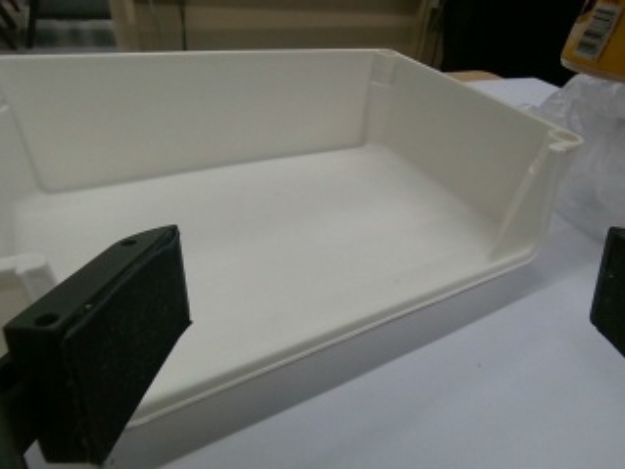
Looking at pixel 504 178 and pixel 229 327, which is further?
pixel 504 178

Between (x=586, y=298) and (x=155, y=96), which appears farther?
(x=155, y=96)

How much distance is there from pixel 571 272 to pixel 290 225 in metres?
0.182

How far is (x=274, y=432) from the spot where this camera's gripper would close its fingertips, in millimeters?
103

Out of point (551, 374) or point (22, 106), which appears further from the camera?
point (22, 106)

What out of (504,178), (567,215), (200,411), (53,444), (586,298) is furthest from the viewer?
(567,215)

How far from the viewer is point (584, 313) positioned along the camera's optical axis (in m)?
0.227

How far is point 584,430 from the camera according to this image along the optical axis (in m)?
0.172

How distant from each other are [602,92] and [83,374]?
0.363 metres

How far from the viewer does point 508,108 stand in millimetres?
260

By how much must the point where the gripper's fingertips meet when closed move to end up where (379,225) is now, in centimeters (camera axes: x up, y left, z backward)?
(0.8, -2.7, -17.3)

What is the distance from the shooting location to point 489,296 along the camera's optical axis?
0.771 feet

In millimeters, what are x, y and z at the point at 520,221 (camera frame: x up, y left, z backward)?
(7, -121, -236)

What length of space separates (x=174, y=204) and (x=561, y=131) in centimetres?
24.4

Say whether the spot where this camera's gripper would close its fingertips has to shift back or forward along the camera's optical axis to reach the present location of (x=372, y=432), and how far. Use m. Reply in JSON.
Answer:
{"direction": "forward", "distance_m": 0.060}

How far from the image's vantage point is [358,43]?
5.656 feet

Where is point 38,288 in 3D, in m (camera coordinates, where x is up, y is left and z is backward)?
(-0.014, 0.072, -0.117)

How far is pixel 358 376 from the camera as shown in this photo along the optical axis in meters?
0.191

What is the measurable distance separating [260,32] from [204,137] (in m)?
1.391

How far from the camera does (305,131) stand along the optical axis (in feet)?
1.147

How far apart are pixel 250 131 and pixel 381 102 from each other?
0.381ft

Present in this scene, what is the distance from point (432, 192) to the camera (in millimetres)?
321

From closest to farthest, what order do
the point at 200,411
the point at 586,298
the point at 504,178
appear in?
the point at 200,411 → the point at 586,298 → the point at 504,178

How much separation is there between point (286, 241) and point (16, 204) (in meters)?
0.159

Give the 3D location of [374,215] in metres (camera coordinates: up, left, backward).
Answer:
(0.013, -0.043, -0.291)

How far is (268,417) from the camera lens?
0.574ft

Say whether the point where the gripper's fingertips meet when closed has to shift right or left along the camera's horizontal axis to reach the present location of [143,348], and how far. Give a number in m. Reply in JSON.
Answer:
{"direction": "left", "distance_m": 0.049}
